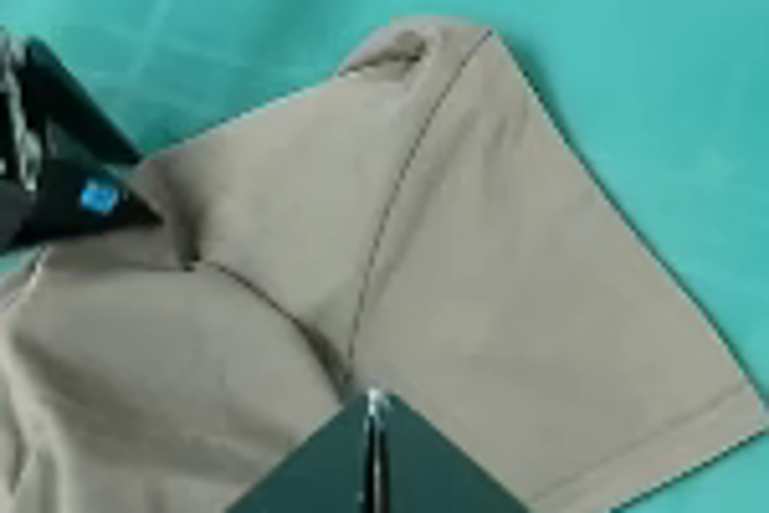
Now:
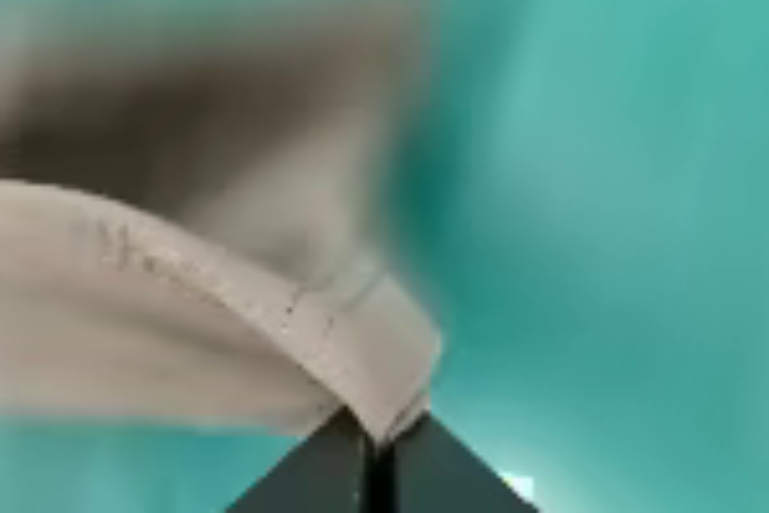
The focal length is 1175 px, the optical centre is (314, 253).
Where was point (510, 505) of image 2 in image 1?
on the gripper
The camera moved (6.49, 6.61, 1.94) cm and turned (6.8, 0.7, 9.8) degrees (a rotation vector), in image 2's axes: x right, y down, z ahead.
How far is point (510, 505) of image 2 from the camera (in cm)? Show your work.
In image 1: it moves with the camera, so can't triangulate
Estimated depth ≈ 13.1 cm
